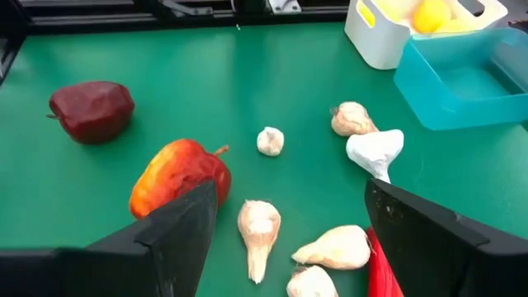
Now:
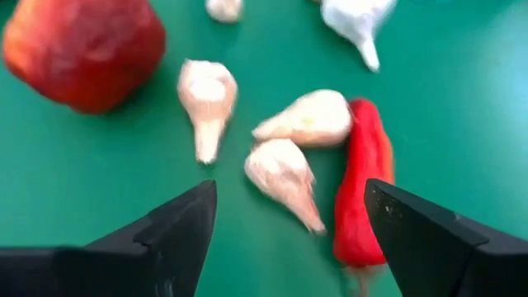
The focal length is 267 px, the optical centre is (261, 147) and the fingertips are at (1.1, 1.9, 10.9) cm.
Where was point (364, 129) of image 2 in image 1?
[380, 260]
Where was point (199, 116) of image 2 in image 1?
[252, 243]
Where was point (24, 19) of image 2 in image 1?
[149, 182]
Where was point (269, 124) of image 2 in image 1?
[306, 251]
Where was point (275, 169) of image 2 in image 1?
[311, 296]
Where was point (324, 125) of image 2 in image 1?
[349, 259]
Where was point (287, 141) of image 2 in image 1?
[320, 270]
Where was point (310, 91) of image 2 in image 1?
[338, 226]
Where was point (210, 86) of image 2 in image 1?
[263, 224]
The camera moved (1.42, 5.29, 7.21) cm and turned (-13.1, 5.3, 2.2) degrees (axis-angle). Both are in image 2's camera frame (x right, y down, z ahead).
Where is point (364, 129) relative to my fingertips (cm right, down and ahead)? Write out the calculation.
In image 1: (380, 260)
Lens distortion: small
Without the rotation = (380, 260) rotated by (13.1, -5.3, -2.2) degrees = (348, 187)
Disparity in y = 187 - 129 = 58 px
Pixels from centre = 187 - 147 = 40 px
Depth = (focal length × move down - pixels from centre × move ahead) / disparity = (267 × 5.29 - 40 × 7.21) / 58 = (1412.43 - 288.4) / 58 = 1124.03 / 58 = 19.4 cm
Right of the camera = (x - centre x) × depth / focal length = (364 - 261) × 19.4 / 267 = 7.5 cm
Down from the camera = (y - centre y) × depth / focal length = (129 - 147) × 19.4 / 267 = -1.3 cm
From the fingertips = (right, down, depth) - fingertips = (7.5, -1.3, 19.4) - (1.1, 1.9, 10.9) = (6.4, -3.2, 8.5) cm
Between the fingers? no
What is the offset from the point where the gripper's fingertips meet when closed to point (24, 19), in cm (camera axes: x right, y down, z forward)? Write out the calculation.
In image 1: (149, 182)
Lens distortion: small
Without the rotation = (149, 182) rotated by (13.1, -5.3, -2.2) degrees = (120, 126)
Disparity in y = 126 - 19 = 107 px
Pixels from centre = 126 - 147 = -21 px
Depth = (focal length × move down - pixels from centre × move ahead) / disparity = (267 × 5.29 - (-21) × 7.21) / 107 = (1412.43 - (-151.41)) / 107 = 1563.84 / 107 = 14.6 cm
Right of the camera ≈ -13.1 cm
Down from the camera ≈ -7.1 cm
From the fingertips = (right, down, depth) - fingertips = (-13.1, -7.1, 14.6) - (1.1, 1.9, 10.9) = (-14.2, -9.0, 3.7) cm
Between the fingers? no
